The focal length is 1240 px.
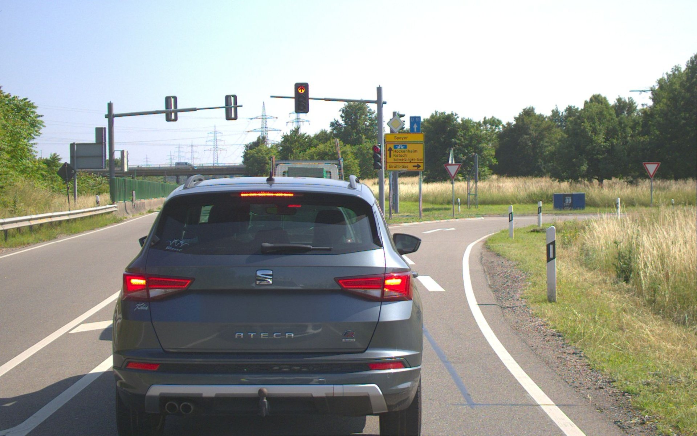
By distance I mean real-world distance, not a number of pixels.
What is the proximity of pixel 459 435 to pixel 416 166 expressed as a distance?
48.1 meters

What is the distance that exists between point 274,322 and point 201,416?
64 centimetres

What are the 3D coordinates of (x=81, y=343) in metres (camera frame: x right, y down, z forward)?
(-2.62, 1.28, 12.34)

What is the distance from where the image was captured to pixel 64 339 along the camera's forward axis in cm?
1274

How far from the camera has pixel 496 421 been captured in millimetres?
8385

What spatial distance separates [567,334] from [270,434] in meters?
6.75

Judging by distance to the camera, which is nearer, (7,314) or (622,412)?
(622,412)

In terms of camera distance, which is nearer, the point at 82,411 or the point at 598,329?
the point at 82,411

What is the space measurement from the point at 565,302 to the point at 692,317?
1.96 m

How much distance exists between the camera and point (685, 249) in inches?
673

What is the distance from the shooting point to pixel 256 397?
6.57 m

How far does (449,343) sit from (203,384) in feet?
20.2

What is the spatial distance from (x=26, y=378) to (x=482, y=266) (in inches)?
615

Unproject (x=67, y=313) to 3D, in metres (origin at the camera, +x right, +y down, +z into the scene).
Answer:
(-3.45, 1.23, 15.38)

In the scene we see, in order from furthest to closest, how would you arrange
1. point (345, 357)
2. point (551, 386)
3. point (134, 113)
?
point (134, 113) > point (551, 386) > point (345, 357)

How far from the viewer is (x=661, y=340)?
12459 mm

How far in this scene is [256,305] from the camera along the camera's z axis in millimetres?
6645

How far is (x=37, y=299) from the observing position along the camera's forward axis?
17.2 metres

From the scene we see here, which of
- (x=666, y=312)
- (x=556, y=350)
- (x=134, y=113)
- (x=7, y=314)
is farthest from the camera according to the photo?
(x=134, y=113)

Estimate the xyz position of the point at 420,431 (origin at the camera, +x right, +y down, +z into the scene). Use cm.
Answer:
(43, 124, 713)

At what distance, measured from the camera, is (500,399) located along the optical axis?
9.24m

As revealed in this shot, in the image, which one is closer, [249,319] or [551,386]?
[249,319]

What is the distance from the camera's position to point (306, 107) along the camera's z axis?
188ft
